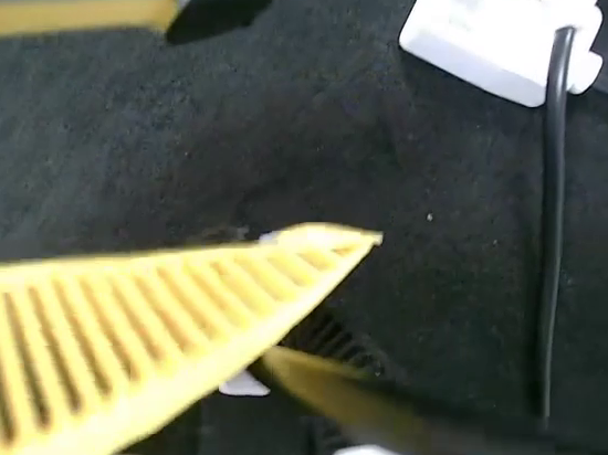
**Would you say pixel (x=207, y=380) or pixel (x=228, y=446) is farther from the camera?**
pixel (x=228, y=446)

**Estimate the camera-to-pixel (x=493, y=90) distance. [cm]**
about 15.4 cm

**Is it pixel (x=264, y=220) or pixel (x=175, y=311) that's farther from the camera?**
pixel (x=264, y=220)

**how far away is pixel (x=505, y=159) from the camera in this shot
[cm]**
about 15.8 cm

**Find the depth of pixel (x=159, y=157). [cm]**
about 15.3 cm

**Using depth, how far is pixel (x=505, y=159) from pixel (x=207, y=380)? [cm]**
about 12.8 cm

